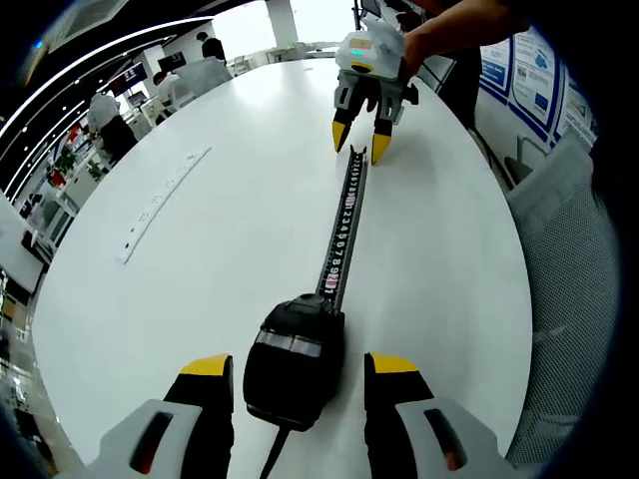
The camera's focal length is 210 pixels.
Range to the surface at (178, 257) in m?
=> 0.236 metres
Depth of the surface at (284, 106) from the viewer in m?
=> 0.456 metres
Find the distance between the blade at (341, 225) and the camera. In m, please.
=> 0.226 metres
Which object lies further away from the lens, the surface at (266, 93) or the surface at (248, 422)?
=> The surface at (266, 93)
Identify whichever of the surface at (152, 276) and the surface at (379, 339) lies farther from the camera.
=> The surface at (152, 276)
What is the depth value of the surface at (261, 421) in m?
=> 0.135 metres
